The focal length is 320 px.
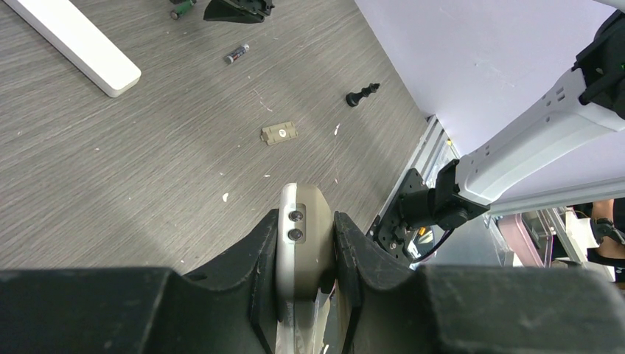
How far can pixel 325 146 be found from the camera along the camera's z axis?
1.617ft

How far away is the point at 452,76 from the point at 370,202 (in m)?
0.36

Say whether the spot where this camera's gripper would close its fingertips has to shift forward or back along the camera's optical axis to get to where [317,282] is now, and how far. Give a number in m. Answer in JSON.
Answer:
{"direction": "back", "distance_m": 0.043}

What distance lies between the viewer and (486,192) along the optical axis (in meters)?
0.43

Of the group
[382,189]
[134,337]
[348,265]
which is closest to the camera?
[134,337]

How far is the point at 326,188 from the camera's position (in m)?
0.47

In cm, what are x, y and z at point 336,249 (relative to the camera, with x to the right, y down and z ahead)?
(0.8, 2.5, 11.1)

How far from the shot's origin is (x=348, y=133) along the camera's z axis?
53.9 cm

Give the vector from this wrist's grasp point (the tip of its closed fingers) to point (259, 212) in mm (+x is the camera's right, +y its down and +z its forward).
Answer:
(-62, 24, 237)

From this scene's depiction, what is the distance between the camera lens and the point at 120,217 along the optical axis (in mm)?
290

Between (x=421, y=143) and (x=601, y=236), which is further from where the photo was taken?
(x=601, y=236)

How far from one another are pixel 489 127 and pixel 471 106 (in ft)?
0.22

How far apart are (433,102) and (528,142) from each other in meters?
0.41

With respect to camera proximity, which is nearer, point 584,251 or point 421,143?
point 421,143

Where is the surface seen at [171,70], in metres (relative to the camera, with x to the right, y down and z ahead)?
(-0.160, -0.121, 0.358)

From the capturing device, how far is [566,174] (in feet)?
2.23

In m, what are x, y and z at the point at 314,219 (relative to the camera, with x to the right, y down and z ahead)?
(0.001, 0.015, 0.117)

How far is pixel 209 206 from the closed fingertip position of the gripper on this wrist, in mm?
227

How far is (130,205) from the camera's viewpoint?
0.30m

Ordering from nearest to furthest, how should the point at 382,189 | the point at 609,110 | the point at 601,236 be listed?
the point at 609,110
the point at 382,189
the point at 601,236

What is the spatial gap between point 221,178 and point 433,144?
20.84 inches

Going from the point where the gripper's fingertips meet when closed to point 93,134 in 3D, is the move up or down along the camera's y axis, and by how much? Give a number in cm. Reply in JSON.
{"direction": "up", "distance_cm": 5.8}

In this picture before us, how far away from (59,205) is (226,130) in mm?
181

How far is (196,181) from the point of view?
345 millimetres

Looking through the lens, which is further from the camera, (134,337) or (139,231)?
(139,231)

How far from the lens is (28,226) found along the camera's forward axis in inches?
9.73

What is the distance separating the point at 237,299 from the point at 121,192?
0.29m
